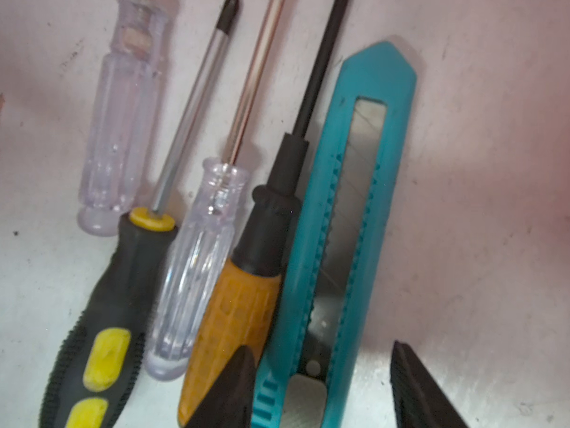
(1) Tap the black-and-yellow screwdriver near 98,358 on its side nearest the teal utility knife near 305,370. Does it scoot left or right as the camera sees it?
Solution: left
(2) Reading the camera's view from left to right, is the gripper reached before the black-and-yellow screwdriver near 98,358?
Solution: no
